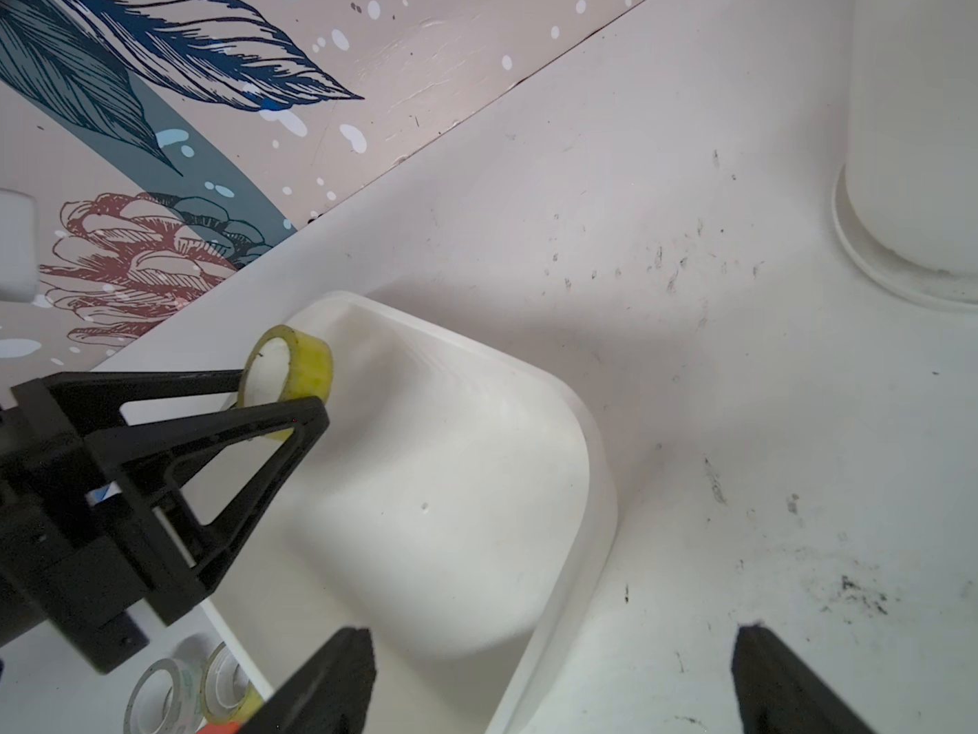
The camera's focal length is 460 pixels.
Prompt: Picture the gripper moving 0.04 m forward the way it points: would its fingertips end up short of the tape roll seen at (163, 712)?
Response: yes

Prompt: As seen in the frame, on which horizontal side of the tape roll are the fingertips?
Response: right

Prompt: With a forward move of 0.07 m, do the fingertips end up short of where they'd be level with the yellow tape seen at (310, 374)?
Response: yes

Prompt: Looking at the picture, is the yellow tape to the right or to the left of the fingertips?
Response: left

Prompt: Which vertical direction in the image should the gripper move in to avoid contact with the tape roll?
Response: up

